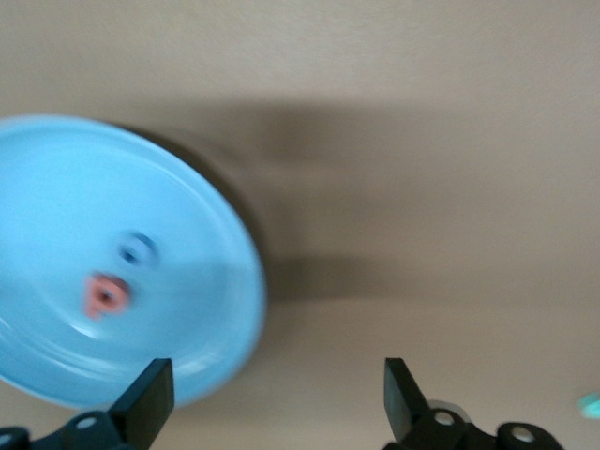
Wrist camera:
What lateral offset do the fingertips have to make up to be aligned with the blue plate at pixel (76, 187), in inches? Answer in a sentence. To line the gripper up with the blue plate at pixel (76, 187), it needs to move 4.8 in left.
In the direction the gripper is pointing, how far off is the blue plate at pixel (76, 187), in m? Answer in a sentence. The forward offset of the blue plate at pixel (76, 187) from the gripper's fingertips along the tool axis is 0.055 m.
